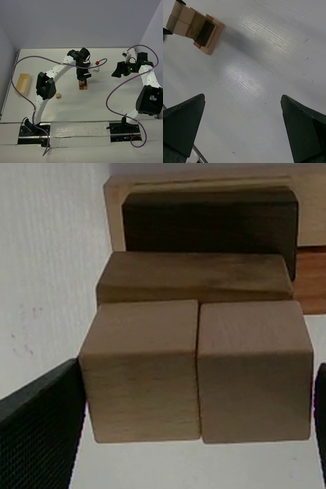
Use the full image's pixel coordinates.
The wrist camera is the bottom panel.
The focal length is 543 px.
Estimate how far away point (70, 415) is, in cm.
13.4
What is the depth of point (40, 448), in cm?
11.4
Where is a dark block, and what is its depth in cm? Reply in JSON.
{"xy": [210, 227], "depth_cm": 18.3}
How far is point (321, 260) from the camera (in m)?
0.219
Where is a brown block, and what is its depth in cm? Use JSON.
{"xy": [192, 275], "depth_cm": 16.6}
